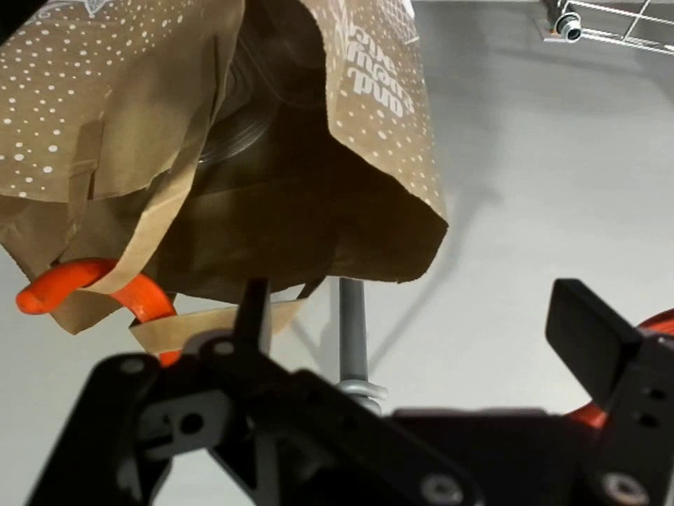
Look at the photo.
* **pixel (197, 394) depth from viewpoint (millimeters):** 111
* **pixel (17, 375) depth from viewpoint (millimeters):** 650
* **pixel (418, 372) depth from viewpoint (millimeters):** 676
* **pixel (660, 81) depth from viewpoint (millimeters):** 1195
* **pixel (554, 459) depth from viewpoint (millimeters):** 87
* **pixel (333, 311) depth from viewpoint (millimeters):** 733
